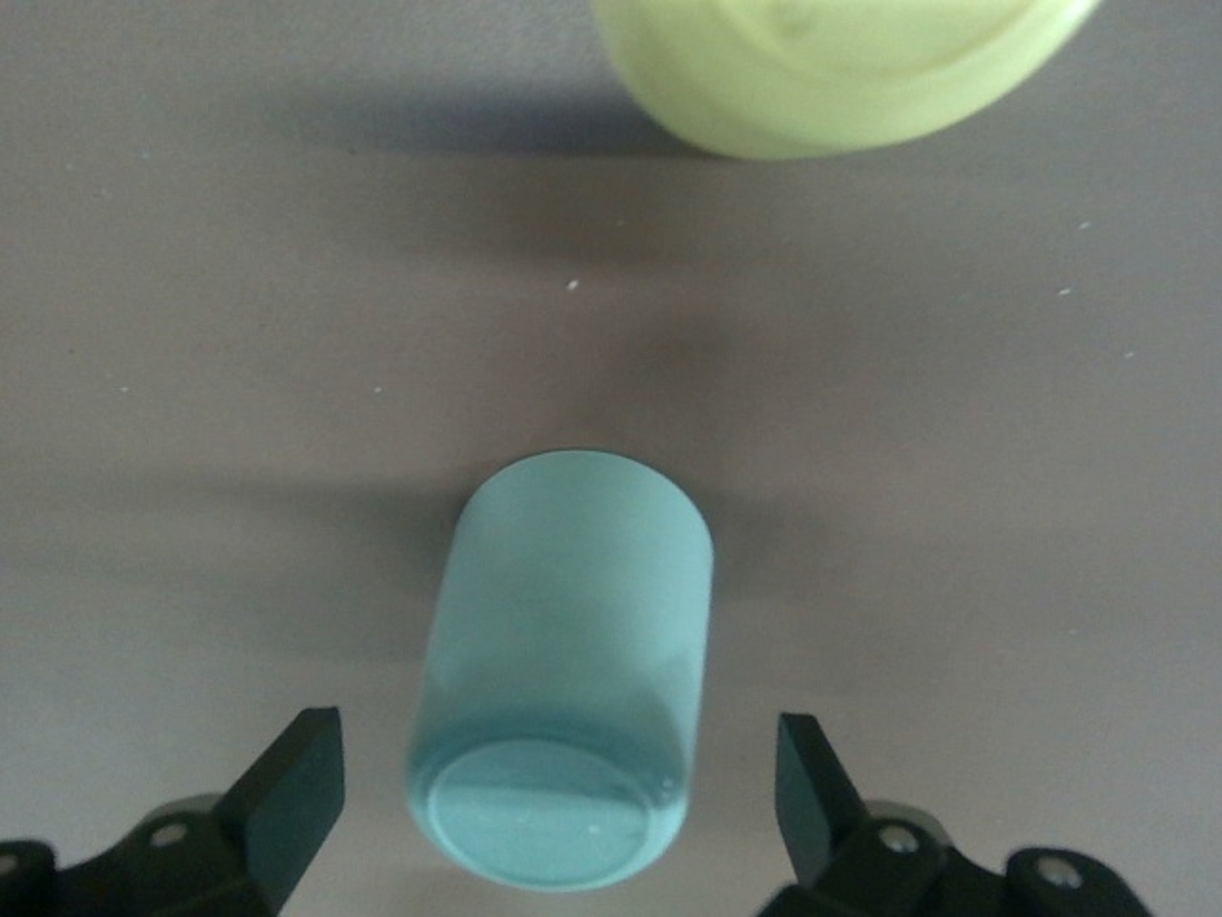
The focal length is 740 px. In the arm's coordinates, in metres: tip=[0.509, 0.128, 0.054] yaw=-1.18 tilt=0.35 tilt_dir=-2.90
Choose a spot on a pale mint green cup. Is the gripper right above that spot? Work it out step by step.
Pale mint green cup: at (554, 736)
Going straight down, the gripper lands at: (567, 730)
Offset right in the picture: about 0.001 m
Offset up in the picture: about 0.024 m
Picture right, in the arm's axes = (cos(yaw), sin(yaw)) = (cos(-1.18), sin(-1.18)) = (0.381, -0.925)
Picture up, in the arm's axes = (-sin(yaw), cos(yaw)) = (0.925, 0.381)
Move = offset right * picture right + offset up * picture up = 0.001 * (0.381, -0.925) + 0.024 * (0.925, 0.381) = (0.023, 0.008) m
Target = tip + move = (0.509, 0.128) + (0.023, 0.008) = (0.532, 0.136) m
Distance to move = sqrt(0.023^2 + 0.008^2) = 0.024 m
Lined up (within 0.02 m)? 0.024 >= 0.02, so no
